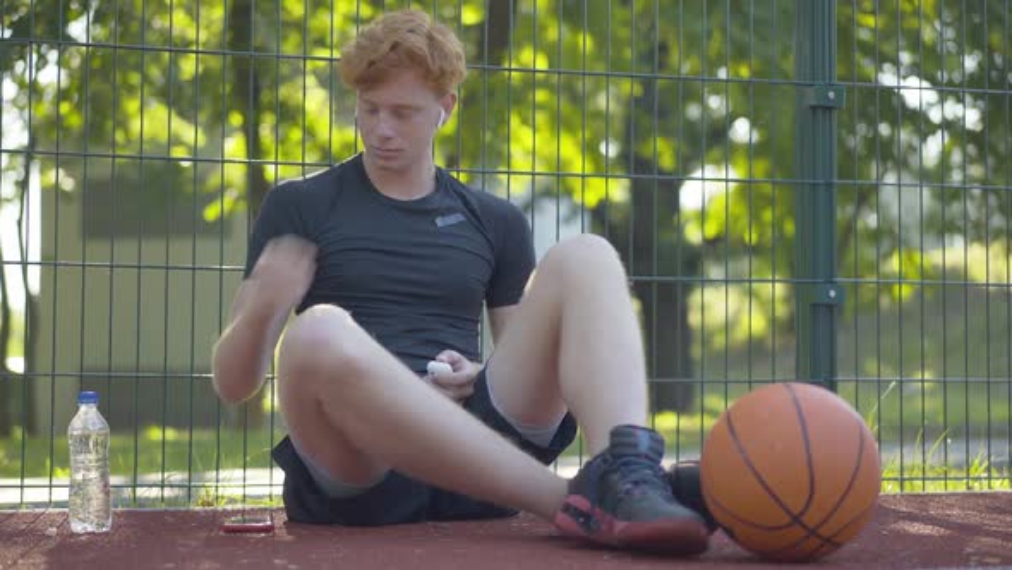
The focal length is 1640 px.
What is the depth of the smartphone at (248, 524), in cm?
363.2
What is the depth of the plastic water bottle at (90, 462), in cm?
388.1
